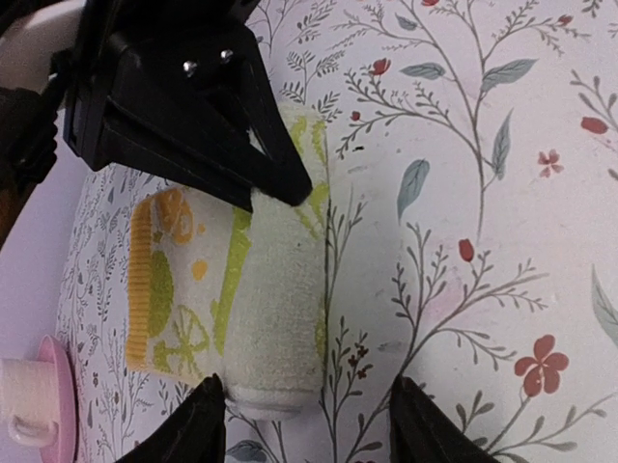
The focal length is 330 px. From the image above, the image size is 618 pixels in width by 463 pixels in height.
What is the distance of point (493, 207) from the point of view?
0.103 m

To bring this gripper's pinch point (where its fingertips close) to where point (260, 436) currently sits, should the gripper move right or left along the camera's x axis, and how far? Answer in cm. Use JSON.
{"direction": "left", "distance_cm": 2.2}

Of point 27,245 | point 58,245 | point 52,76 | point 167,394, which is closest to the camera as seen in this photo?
point 52,76

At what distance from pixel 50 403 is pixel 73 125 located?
38.4 cm

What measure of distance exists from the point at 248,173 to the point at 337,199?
0.049m

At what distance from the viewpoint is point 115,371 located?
0.231 metres

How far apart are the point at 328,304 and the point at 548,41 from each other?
15.3 centimetres

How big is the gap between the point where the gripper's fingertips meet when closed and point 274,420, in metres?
0.018

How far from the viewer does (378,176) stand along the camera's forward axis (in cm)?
13.8

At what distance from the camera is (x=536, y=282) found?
87mm

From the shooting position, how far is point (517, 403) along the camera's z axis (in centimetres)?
7.8

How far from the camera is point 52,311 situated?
0.417 metres

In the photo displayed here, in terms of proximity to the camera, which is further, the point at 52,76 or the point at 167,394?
the point at 167,394

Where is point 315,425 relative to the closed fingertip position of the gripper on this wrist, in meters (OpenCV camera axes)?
(0.003, 0.029, 0.023)

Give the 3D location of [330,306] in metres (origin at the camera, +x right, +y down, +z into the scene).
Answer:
(0.010, 0.033, 0.132)

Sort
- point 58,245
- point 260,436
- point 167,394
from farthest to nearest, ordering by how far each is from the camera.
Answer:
point 58,245 > point 167,394 > point 260,436

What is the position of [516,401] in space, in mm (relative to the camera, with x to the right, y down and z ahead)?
(66, 55, 79)

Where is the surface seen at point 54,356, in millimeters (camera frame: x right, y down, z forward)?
(-289, 149, 281)

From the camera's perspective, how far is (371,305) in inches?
4.78

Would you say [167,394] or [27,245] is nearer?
[167,394]

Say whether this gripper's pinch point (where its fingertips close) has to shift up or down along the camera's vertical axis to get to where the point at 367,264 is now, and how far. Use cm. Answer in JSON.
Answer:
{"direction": "up", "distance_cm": 3.7}

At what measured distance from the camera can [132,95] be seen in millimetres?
89

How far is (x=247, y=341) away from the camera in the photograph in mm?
98

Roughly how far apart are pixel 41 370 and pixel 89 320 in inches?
5.22

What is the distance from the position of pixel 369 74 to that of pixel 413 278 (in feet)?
0.358

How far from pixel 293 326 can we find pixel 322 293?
1.9cm

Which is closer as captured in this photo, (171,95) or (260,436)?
(171,95)
